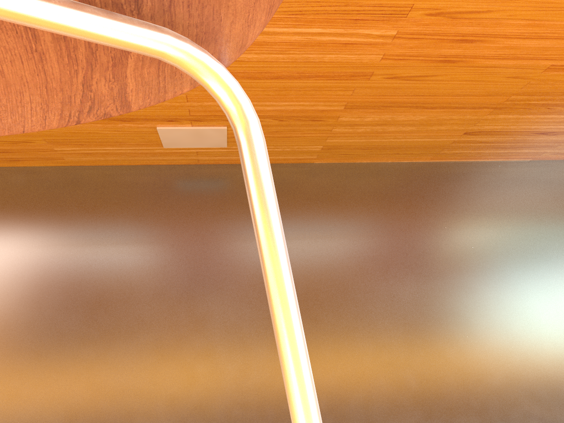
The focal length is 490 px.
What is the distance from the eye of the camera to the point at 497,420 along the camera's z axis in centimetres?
97

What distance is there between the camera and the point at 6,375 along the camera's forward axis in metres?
0.89

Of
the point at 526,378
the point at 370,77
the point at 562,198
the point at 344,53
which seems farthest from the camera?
the point at 562,198

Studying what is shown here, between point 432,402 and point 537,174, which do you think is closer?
point 432,402

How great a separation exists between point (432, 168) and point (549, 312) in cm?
39

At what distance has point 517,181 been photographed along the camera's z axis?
108cm

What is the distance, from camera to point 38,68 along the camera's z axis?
205mm

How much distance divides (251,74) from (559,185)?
0.80 meters

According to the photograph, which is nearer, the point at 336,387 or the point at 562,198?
the point at 336,387

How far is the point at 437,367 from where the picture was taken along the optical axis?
97cm

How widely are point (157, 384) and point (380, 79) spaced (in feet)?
2.19

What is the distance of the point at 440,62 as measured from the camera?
0.64 m

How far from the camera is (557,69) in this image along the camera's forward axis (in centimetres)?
67

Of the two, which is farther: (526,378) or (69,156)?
(526,378)

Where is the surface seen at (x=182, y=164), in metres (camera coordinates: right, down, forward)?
(-0.21, -0.10, 1.00)

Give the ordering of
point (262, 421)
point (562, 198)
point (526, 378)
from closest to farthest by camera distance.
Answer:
point (262, 421), point (526, 378), point (562, 198)

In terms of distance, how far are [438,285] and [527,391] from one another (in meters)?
0.27

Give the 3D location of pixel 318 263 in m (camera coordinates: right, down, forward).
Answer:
(0.07, 0.11, 0.99)

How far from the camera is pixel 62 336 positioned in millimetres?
911

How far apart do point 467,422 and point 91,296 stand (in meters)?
0.77

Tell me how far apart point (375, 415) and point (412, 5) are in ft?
2.45

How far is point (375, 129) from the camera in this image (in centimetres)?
87

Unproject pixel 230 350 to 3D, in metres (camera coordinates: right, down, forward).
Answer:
(-0.10, 0.27, 0.94)
